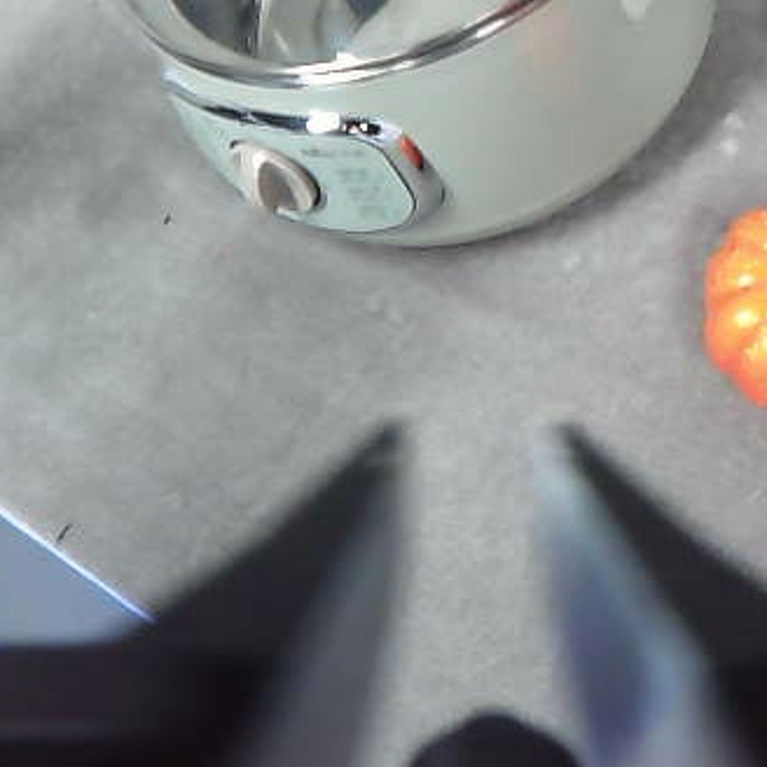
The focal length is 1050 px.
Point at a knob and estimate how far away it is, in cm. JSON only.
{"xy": [274, 183], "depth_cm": 40.9}
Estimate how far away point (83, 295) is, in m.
0.525
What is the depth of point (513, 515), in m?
0.409
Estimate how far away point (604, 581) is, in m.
0.099
